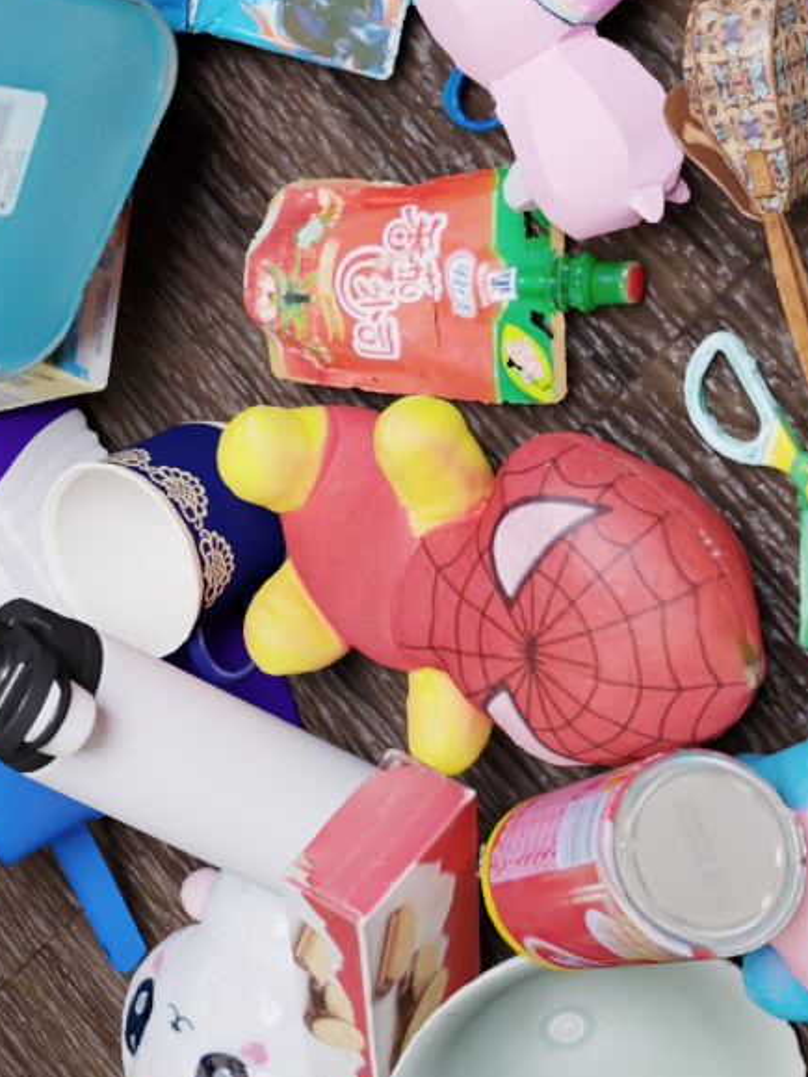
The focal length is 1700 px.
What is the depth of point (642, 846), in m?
0.56
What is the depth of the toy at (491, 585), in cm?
62.8
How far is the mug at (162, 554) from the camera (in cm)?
72.7
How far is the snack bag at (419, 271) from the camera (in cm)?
63.7
